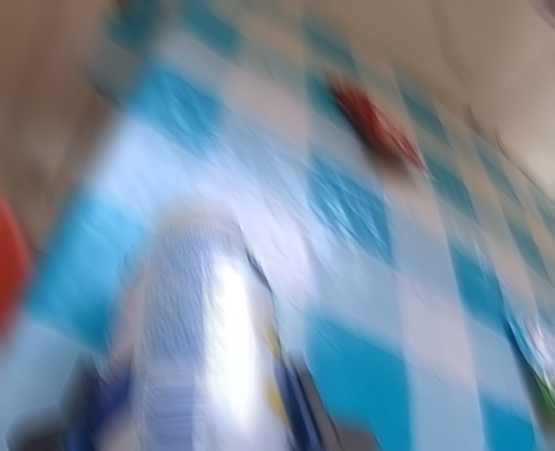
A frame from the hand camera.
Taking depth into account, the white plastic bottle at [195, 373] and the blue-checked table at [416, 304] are 18.7 cm apart.
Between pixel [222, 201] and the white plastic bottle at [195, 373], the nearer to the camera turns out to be the white plastic bottle at [195, 373].
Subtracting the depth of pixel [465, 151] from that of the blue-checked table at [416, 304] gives -24.2 cm.
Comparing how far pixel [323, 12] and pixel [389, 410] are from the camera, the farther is pixel [323, 12].
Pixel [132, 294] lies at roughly 11.5 cm from the camera.
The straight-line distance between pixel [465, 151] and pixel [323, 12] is 20.0 cm.
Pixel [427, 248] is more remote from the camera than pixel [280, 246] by 8.3 cm.
